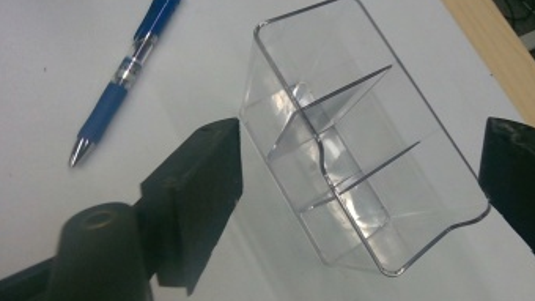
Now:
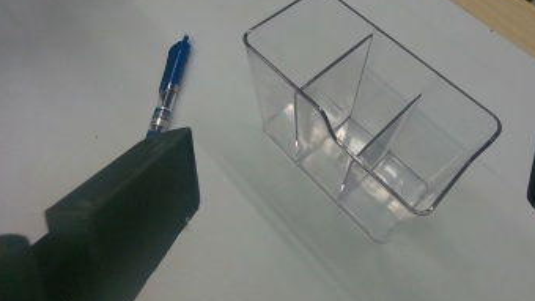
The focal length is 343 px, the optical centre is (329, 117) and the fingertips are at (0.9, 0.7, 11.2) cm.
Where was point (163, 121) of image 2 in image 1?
[131, 75]
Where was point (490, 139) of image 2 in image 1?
[476, 217]
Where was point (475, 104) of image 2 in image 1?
[471, 173]
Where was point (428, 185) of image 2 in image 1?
[391, 218]
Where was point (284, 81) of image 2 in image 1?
[286, 92]
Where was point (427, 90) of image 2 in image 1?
[426, 139]
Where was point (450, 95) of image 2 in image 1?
[449, 153]
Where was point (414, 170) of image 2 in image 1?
[381, 200]
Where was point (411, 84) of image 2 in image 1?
[413, 127]
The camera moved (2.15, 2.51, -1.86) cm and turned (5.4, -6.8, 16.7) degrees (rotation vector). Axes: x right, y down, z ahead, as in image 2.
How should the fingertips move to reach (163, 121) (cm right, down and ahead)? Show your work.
Same point in image 1: (131, 75)
Lens distortion: small
Without the rotation = (131, 75) rotated by (-5.4, 6.8, -16.7) degrees = (183, 158)
Shift in y = 158 - 121 = 37 px
Pixels from centre = 158 - 117 = 41 px
Depth = (focal length * move down - pixels from centre * move ahead) / shift = (343 * 2.51 - 41 * (-1.86)) / 37 = (860.93 - (-76.26)) / 37 = 937.19 / 37 = 25.3 cm
Right of the camera = (x - centre x) * depth / focal length = (163 - 329) * 25.3 / 343 = -12.2 cm
Down from the camera = (y - centre y) * depth / focal length = (121 - 117) * 25.3 / 343 = 0.3 cm
From the fingertips = (right, down, depth) - fingertips = (-12.2, 0.3, 25.3) - (0.9, 0.7, 11.2) = (-13.1, -0.4, 14.1) cm
Between the fingers? no
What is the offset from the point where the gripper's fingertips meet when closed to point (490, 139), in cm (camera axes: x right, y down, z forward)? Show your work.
Same point in image 1: (476, 217)
Lens distortion: small
Without the rotation = (476, 217) rotated by (-5.4, 6.8, -16.7) degrees = (562, 203)
Shift in x = 562 - 490 = 72 px
Pixels from centre = 562 - 329 = 233 px
Depth = (focal length * move right - pixels from centre * move ahead) / shift = (343 * 2.15 - 233 * (-1.86)) / 72 = (737.45 - (-433.38)) / 72 = 1170.83 / 72 = 16.3 cm
Right of the camera = (x - centre x) * depth / focal length = (490 - 329) * 16.3 / 343 = 7.7 cm
Down from the camera = (y - centre y) * depth / focal length = (139 - 117) * 16.3 / 343 = 1.0 cm
From the fingertips = (right, down, depth) - fingertips = (7.7, 1.0, 16.3) - (0.9, 0.7, 11.2) = (6.8, 0.3, 5.1) cm
Between the fingers? no
